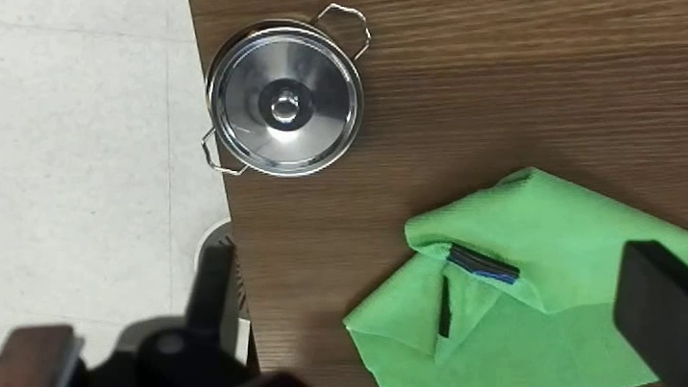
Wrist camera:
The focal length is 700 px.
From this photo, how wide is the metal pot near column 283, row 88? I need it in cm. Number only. 10.7
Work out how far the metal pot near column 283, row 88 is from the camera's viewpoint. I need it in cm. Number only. 46.7
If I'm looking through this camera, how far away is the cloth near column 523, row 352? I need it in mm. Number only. 545
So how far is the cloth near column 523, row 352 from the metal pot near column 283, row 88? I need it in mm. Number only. 277
